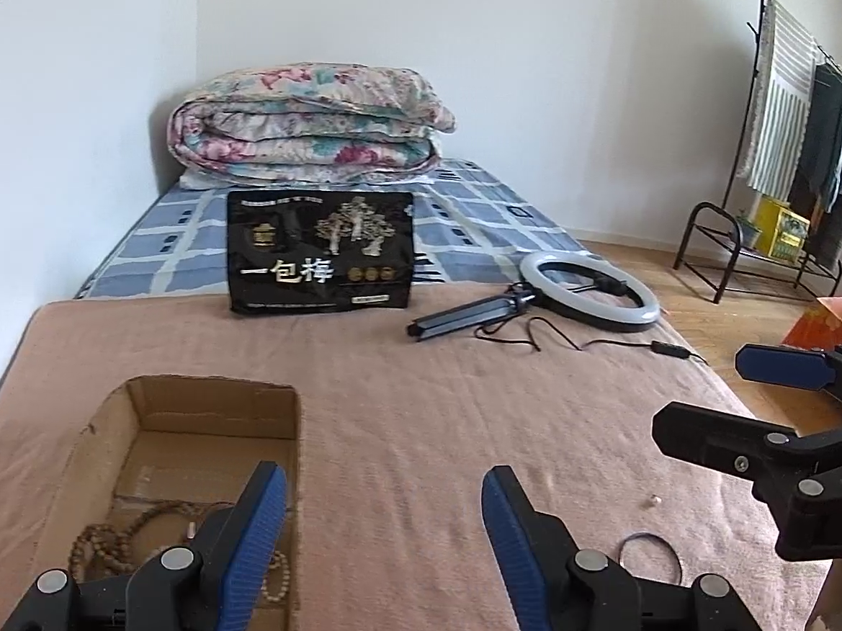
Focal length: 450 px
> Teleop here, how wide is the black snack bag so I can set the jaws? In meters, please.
It's about 0.149 metres across.
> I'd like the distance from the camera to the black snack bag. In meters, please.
0.522 metres from the camera.
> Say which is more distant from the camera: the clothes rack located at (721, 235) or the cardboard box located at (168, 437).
Farther: the clothes rack
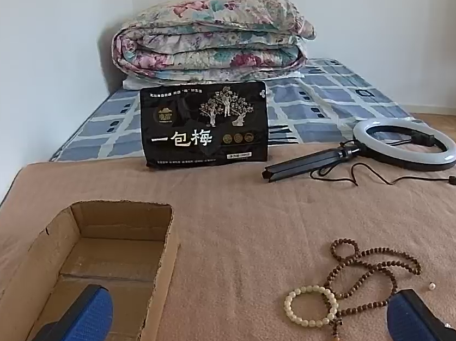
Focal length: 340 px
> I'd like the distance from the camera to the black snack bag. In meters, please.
0.602 metres from the camera.
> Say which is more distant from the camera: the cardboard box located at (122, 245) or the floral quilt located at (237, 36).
Farther: the floral quilt
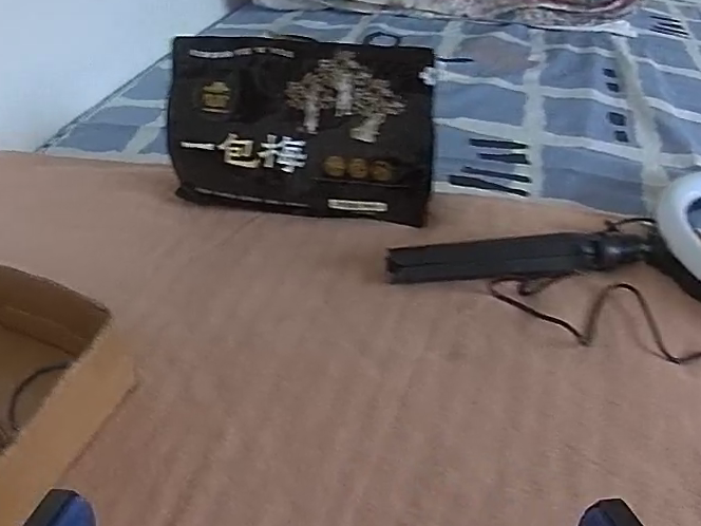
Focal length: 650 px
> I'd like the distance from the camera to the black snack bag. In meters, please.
0.531 metres from the camera.
